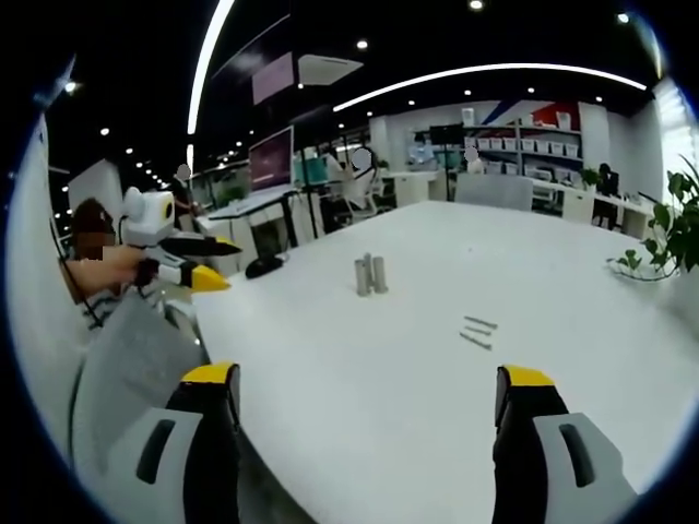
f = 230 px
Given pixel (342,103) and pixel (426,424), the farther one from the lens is pixel (342,103).
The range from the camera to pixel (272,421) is 7.8 inches.
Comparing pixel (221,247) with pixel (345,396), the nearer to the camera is pixel (345,396).
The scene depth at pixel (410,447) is 6.4 inches.
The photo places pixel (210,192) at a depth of 163.9 inches.
